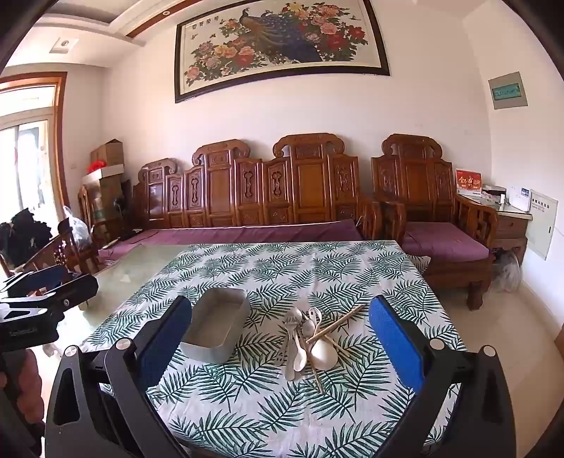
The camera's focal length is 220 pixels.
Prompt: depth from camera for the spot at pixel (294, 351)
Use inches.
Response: 15.9 inches from the camera.

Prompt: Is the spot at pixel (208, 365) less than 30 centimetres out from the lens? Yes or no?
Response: no

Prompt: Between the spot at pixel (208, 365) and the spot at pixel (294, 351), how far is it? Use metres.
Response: About 0.180 metres.

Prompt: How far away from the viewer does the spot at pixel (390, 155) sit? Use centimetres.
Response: Close to 135.0 centimetres.

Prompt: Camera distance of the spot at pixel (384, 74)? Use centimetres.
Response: It's 115.1 centimetres away.

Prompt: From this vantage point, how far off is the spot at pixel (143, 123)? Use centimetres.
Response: Estimated at 162.9 centimetres.

